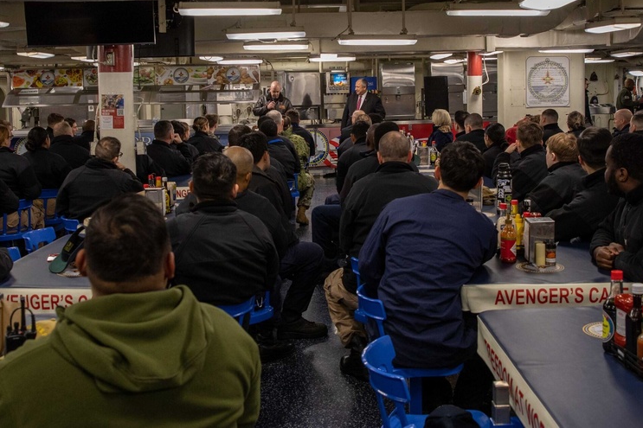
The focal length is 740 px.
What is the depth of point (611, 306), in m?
2.588
